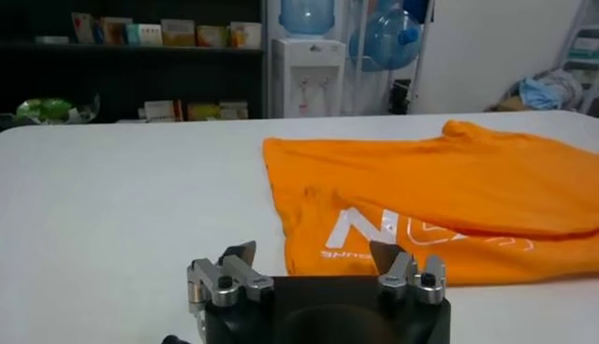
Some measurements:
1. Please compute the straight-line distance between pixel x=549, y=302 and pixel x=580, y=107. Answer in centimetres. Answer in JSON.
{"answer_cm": 259}
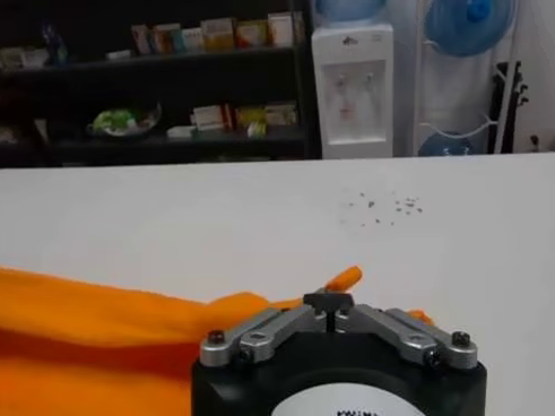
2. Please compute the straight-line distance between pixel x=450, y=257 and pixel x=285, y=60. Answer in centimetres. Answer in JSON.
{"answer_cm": 153}
